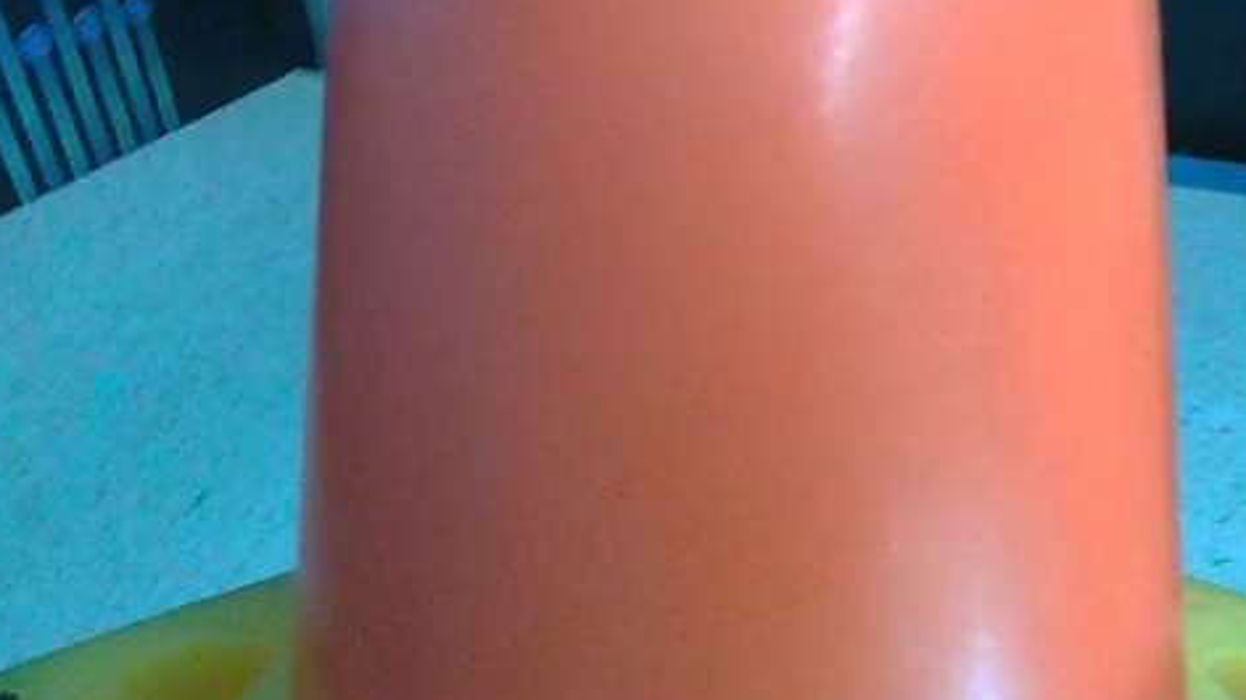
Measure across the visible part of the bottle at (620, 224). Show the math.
Real span ≈ 5.1 cm
Edge pixels: (320, 224), (1162, 224)
Span in the image = 1162 - 320 = 842 px
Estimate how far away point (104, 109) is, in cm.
64.2
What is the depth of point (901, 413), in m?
0.051
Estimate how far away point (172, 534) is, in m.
0.367
